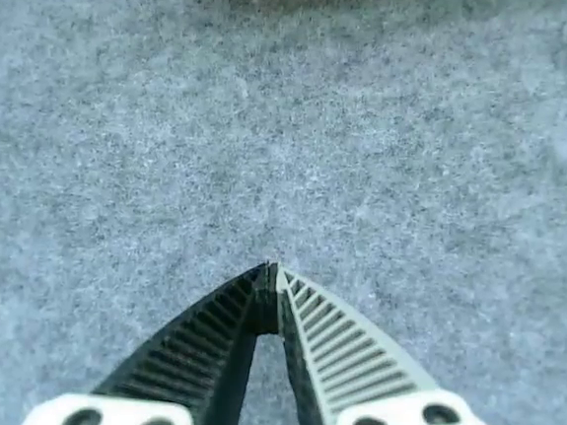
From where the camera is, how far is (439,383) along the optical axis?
12.8cm

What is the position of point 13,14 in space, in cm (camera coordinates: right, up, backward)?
(-9.1, 6.7, -15.1)

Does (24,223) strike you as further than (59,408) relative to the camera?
Yes

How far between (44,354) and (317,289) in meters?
0.089

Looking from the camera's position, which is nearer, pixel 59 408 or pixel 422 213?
pixel 59 408

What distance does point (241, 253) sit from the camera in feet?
0.449

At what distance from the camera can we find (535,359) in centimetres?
12.5

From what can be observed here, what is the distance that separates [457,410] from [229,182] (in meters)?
0.090

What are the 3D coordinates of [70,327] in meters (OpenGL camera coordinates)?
(-0.065, -0.035, -0.139)

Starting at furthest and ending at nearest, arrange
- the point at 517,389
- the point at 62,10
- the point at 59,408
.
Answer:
the point at 62,10, the point at 517,389, the point at 59,408

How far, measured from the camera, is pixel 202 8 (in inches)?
5.69

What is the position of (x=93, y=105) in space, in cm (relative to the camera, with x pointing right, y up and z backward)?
(-6.1, 3.5, -14.5)

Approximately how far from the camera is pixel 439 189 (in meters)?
0.132

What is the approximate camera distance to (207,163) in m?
0.140

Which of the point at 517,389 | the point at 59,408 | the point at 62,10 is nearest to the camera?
the point at 59,408

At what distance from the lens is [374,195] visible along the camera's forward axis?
13.4 cm

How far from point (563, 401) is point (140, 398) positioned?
11.4cm

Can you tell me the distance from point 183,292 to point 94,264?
0.030 metres

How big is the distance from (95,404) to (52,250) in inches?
3.22

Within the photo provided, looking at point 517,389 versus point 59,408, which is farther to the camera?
point 517,389

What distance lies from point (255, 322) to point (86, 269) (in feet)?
0.198

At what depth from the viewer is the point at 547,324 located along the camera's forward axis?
0.126 m

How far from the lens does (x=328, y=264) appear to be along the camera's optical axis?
0.134 metres
